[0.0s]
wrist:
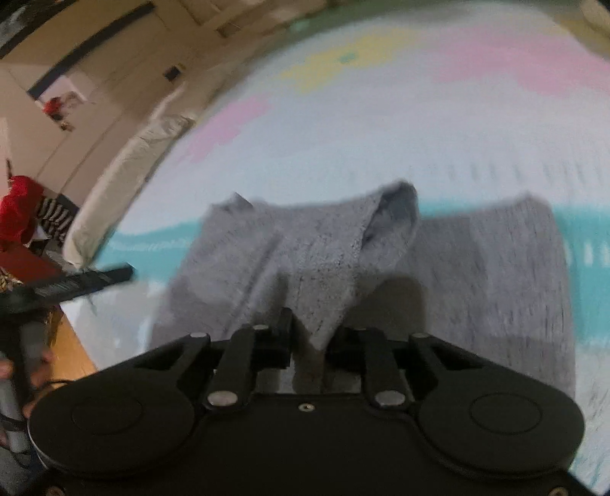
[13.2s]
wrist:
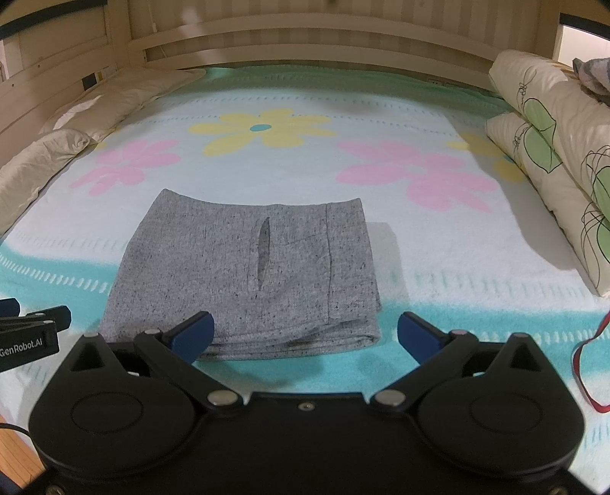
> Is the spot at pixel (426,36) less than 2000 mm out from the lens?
Yes
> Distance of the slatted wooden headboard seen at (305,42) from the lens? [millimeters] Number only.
878
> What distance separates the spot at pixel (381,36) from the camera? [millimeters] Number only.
811
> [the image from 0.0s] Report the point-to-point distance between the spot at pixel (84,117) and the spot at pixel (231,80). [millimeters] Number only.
587
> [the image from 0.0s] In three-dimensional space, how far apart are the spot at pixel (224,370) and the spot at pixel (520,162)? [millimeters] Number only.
266
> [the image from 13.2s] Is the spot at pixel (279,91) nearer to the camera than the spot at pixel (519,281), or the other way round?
spot at pixel (519,281)
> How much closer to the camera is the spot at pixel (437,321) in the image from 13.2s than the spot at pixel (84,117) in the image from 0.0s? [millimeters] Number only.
445
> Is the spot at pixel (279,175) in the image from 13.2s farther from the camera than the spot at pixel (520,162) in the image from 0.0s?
Yes
